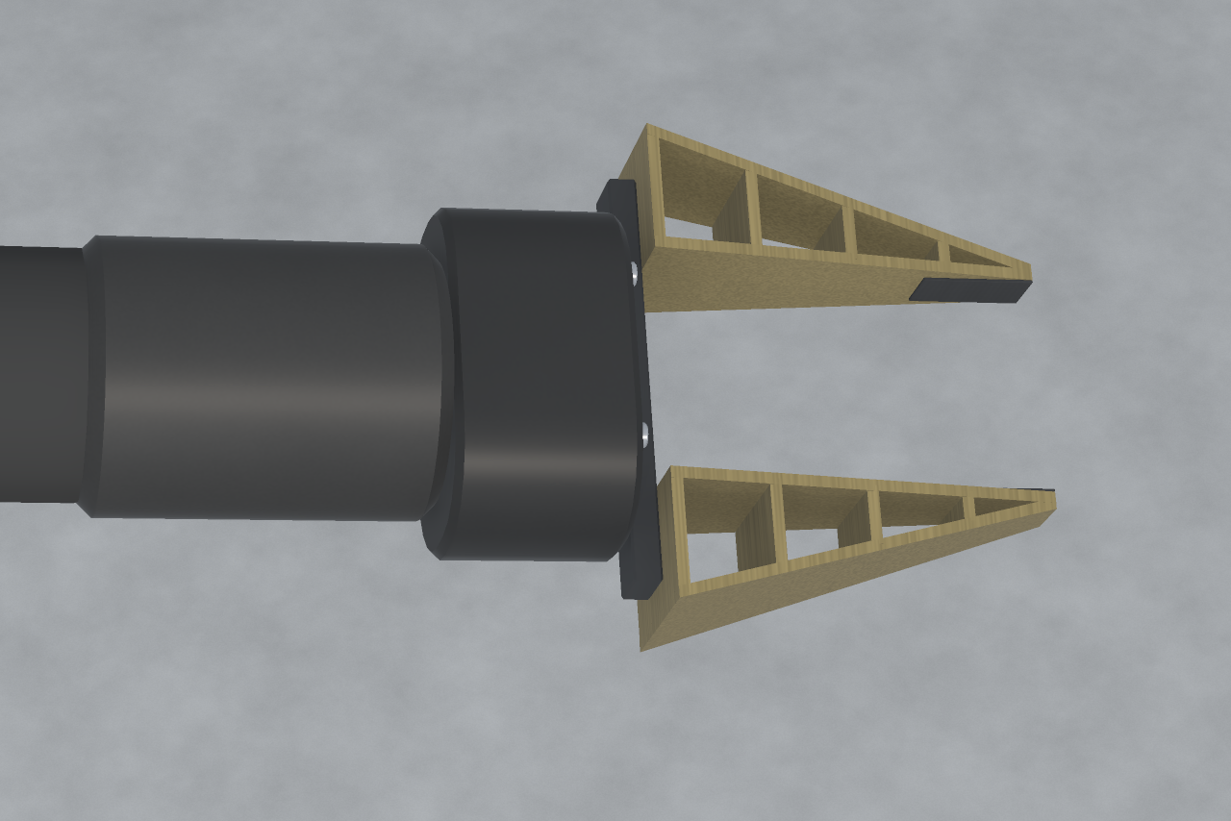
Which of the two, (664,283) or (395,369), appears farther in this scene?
(664,283)

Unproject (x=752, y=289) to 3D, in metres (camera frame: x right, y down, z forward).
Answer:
(0.028, -0.025, 0.794)

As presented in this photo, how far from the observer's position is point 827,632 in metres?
2.166

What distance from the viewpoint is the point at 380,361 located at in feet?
2.423

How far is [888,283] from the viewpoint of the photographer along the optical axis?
0.795 metres

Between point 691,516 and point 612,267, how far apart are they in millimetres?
54

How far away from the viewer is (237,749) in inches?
83.06

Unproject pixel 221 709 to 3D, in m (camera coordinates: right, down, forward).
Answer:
(-0.217, 0.164, 2.127)

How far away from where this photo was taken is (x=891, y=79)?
96.59 inches

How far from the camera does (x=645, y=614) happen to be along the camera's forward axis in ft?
2.533

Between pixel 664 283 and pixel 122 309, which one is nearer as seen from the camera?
pixel 122 309

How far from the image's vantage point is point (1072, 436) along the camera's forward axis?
2262mm

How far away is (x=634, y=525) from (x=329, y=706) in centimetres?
138.6

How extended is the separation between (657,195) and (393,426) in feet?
0.251

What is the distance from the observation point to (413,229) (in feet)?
7.756

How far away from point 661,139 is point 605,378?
57mm

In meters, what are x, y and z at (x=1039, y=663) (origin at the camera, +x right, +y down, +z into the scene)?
(0.236, 0.141, 2.154)

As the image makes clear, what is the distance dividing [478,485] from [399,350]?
0.098 feet

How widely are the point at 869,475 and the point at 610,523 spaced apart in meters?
1.495

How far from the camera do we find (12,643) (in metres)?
2.155
